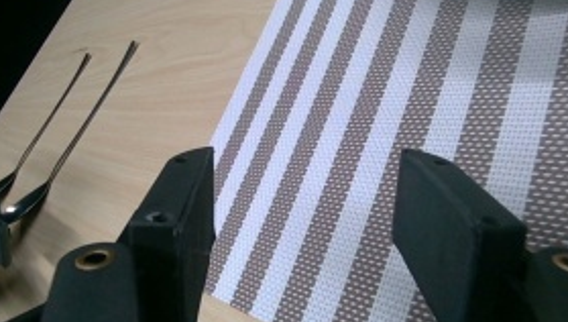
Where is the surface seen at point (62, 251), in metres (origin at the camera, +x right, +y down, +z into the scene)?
(-0.141, 0.058, 0.275)

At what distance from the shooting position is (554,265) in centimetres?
6.6

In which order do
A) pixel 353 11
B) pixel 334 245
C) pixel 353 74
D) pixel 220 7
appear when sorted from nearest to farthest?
pixel 334 245, pixel 353 74, pixel 353 11, pixel 220 7

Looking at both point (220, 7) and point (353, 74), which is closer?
point (353, 74)

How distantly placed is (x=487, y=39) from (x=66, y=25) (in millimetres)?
569

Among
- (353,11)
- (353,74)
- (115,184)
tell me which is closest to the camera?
(353,74)

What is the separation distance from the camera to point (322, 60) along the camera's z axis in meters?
0.20

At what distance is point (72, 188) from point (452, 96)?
266 mm

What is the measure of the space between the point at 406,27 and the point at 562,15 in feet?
0.18

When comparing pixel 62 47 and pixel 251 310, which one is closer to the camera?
pixel 251 310

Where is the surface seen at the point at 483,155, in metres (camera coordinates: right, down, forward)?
(0.060, -0.002, 0.136)

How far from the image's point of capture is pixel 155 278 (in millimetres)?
73

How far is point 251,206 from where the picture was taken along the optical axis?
0.615ft

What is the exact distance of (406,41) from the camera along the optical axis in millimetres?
177

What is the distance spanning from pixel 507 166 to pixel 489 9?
6.4 centimetres

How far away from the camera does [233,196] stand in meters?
0.20

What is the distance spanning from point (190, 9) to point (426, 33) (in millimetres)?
213

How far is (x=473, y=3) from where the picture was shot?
165 mm

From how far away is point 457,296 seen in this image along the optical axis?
76 millimetres

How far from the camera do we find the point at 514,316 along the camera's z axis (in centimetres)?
6.9

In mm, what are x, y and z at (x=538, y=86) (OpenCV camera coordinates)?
(76, -22, 135)

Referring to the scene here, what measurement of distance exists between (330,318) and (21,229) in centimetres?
29.4
